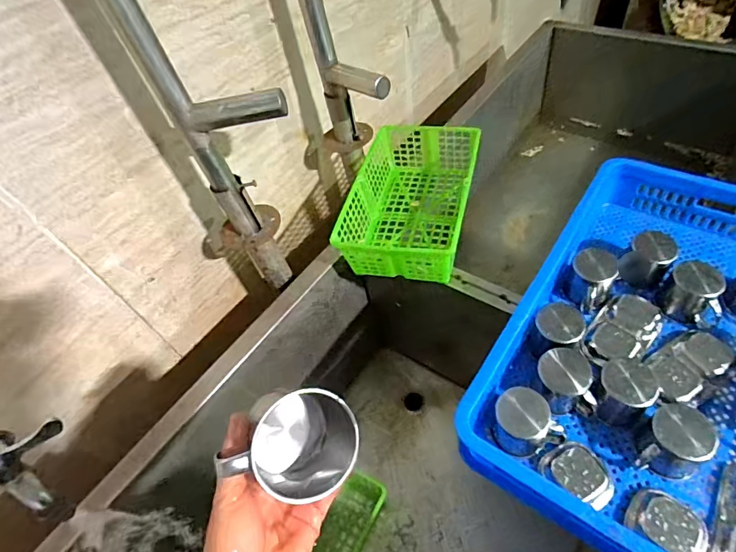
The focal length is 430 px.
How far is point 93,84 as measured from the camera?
0.591 m

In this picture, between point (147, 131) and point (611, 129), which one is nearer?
point (147, 131)

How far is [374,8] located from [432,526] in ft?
3.566

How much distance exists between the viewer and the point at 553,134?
4.255ft

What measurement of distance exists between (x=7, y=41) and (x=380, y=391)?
84.5 cm

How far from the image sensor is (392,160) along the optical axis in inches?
36.39

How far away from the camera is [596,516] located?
421 millimetres

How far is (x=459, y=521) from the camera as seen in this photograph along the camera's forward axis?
2.809ft

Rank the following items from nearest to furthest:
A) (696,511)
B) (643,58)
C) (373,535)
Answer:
1. (696,511)
2. (373,535)
3. (643,58)

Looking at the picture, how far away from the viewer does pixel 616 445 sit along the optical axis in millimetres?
535

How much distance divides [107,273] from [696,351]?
0.880 m

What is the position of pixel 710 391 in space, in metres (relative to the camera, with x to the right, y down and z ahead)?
(0.460, 0.155, 0.543)

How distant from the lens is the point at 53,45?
1.773 ft

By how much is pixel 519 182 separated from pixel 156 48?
1108mm

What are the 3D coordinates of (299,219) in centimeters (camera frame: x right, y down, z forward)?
(-15.4, -12.9, 100.4)

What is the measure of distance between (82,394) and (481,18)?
53.51 inches

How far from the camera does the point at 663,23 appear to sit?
1.861m

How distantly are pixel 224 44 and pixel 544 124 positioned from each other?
1.069 meters

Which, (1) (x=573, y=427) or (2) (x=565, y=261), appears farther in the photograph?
(2) (x=565, y=261)

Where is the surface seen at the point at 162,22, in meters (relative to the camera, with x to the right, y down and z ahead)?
(-0.284, -0.354, 0.622)

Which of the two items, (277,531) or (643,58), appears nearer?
(277,531)

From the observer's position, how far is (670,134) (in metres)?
1.236

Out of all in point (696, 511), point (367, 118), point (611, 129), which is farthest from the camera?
point (611, 129)
